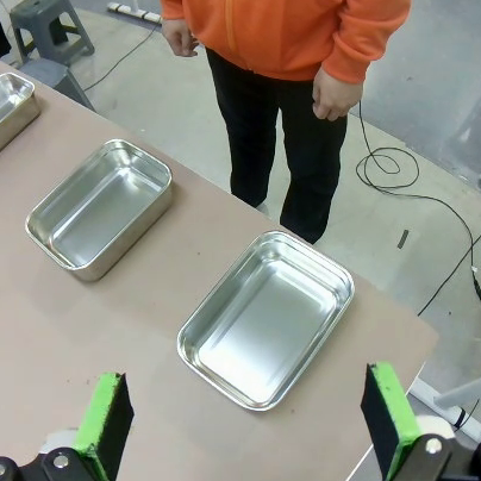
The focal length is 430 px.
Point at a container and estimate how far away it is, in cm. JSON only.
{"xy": [111, 199], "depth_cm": 59.3}
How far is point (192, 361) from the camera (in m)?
0.467
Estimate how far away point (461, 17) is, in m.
2.140
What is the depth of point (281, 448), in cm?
43.4
